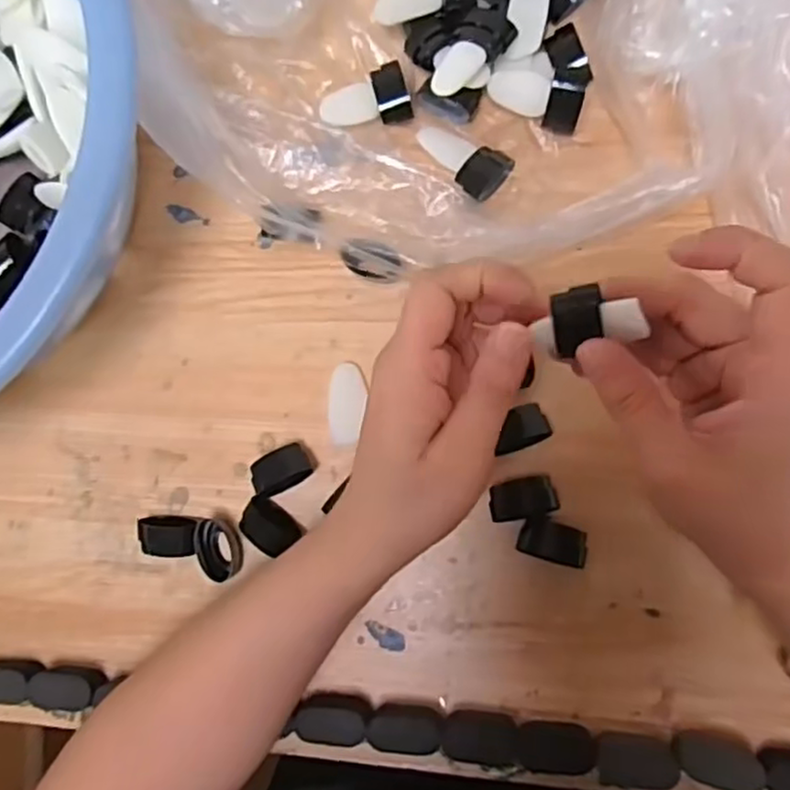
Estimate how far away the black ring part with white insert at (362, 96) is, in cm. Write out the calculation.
Opposite edges: (319, 104), (412, 104)
Actual span ≈ 5.2 cm
Apparent span = 412 - 319 = 93 px
Focal length ≈ 690 px
Depth = focal length × actual span / apparent span = 690 × 5.2 / 93 = 38.6 cm
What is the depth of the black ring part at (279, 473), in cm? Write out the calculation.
Opposite edges: (252, 485), (312, 455)
Actual span ≈ 3.7 cm
Apparent span = √((312 - 252)² + (485 - 455)²) = 67 px
Depth = focal length × actual span / apparent span = 690 × 3.7 / 67 = 38.1 cm
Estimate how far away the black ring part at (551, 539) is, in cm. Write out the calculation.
Opposite edges: (519, 532), (586, 554)
Actual span ≈ 3.6 cm
Apparent span = √((586 - 519)² + (554 - 532)²) = 71 px
Depth = focal length × actual span / apparent span = 690 × 3.6 / 71 = 35.0 cm
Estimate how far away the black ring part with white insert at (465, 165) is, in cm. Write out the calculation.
Opposite edges: (419, 130), (502, 185)
Actual span ≈ 5.3 cm
Apparent span = √((502 - 419)² + (185 - 130)²) = 100 px
Depth = focal length × actual span / apparent span = 690 × 5.3 / 100 = 36.6 cm
